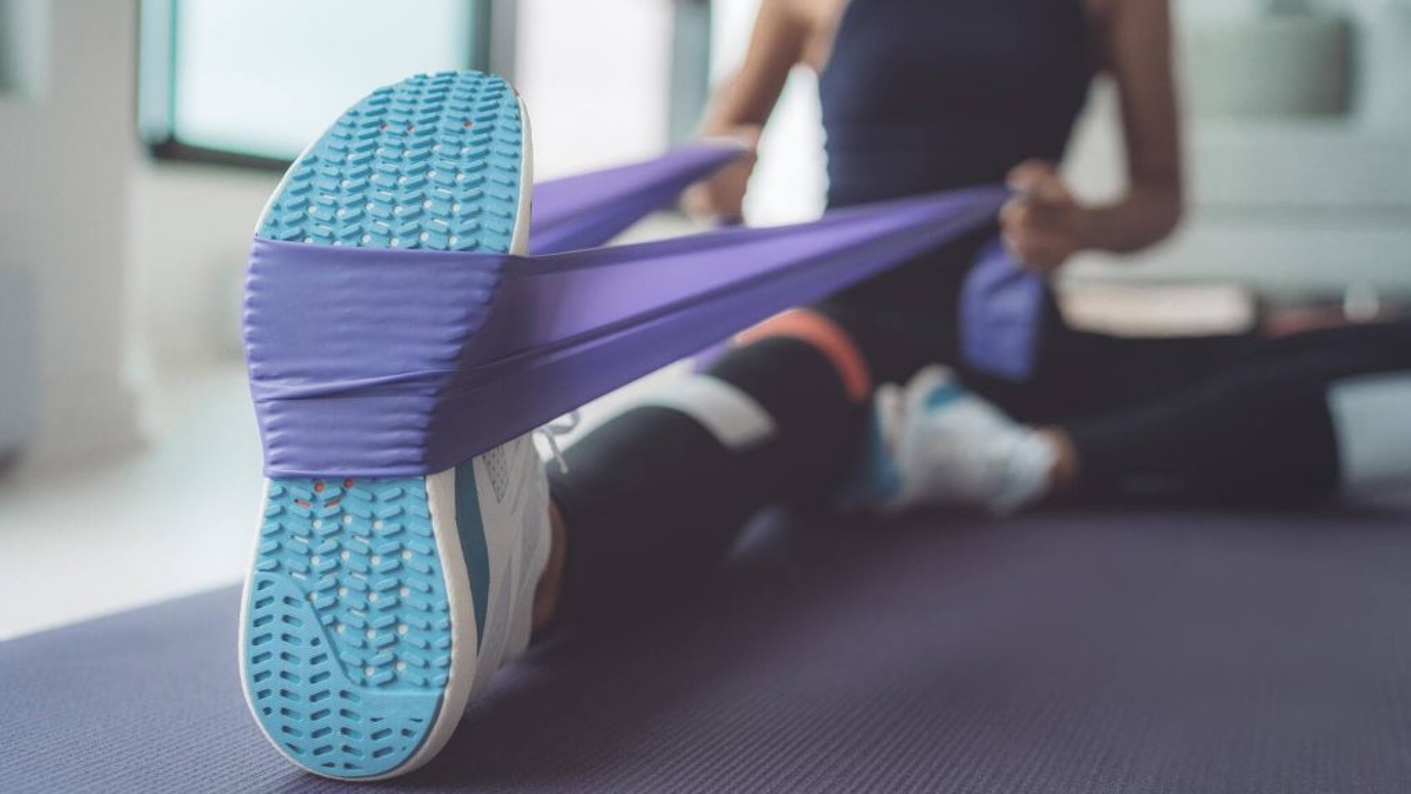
What's the z-distance of the athletic shoe @ (420,542) from the camera?
around 0.676 m
Let me know whether the athletic shoe @ (420,542) exceeds 0.19 m in width. Answer yes or no.
no
What's the physical length of the athletic shoe @ (420,542)?
around 0.265 m
